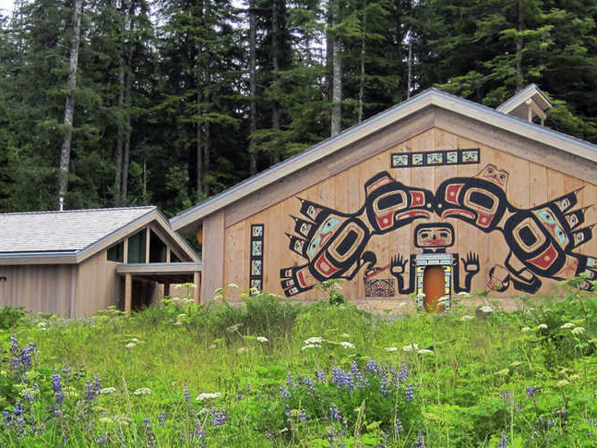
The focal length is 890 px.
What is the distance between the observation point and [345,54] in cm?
4007

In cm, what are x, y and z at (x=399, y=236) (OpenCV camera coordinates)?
(224, 28, 1947)

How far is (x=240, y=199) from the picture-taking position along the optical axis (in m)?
21.1

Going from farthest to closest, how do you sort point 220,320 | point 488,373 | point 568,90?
point 568,90
point 220,320
point 488,373

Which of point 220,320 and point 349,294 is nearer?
point 220,320

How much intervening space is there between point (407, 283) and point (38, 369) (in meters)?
12.7

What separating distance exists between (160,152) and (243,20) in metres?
8.68

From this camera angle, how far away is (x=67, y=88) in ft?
138

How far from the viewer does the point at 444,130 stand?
63.7 feet

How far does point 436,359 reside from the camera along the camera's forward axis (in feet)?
25.7

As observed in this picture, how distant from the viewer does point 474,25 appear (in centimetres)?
4089

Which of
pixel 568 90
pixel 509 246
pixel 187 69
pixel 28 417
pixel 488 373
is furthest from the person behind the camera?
pixel 187 69

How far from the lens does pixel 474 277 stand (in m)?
18.7

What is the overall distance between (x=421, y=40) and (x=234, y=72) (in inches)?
392

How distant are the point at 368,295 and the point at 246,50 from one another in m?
31.5

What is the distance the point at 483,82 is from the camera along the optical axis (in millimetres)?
37392

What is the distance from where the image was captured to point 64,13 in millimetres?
42615

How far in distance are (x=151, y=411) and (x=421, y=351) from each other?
2.48m

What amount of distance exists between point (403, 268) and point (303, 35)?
3074 centimetres

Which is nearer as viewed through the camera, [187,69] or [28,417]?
[28,417]

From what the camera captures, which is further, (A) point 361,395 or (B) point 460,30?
(B) point 460,30

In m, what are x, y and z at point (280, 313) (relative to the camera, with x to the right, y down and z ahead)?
(-0.26, 1.34, 13.36)

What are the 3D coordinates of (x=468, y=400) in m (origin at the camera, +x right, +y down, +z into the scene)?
(1.41, 1.47, 7.37)
